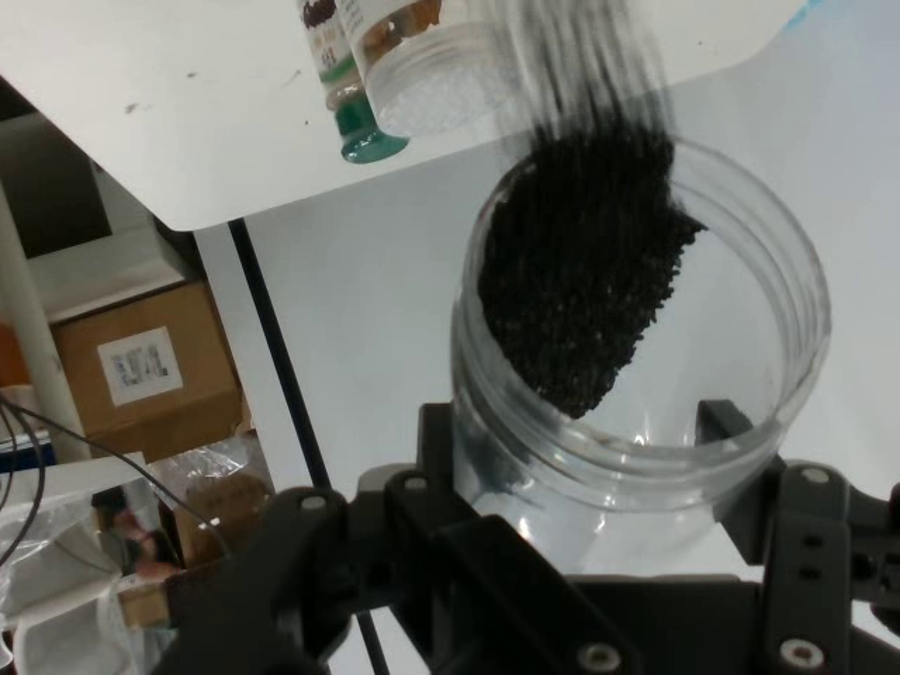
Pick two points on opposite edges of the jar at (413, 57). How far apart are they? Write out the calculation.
True size ≈ 5.4 cm
Opposite edges: (363, 76), (493, 29)
Size in pixels = √((493 − 363)² + (76 − 29)²) = 138 px
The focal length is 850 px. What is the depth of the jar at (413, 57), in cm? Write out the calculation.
Distance = focal length × true size ÷ size in pixels = 850 × 5.4 ÷ 138 = 33.3 cm
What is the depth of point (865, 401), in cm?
104.4
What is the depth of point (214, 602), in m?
0.11
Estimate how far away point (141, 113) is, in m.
0.53
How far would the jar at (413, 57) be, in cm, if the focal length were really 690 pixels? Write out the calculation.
Distance = focal length × true size ÷ size in pixels = 690 × 5.4 ÷ 138 = 27.0 cm
